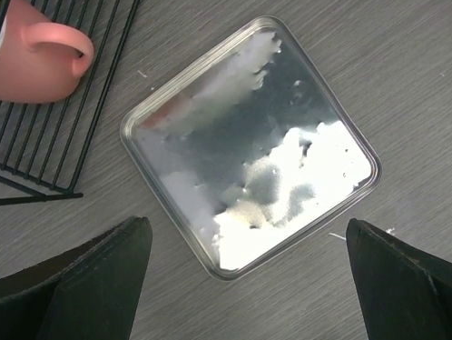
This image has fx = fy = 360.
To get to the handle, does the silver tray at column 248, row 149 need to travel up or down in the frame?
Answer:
Up.
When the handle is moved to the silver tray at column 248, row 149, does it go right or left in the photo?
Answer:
Right.
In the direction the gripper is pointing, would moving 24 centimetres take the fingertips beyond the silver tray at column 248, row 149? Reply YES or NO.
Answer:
YES.
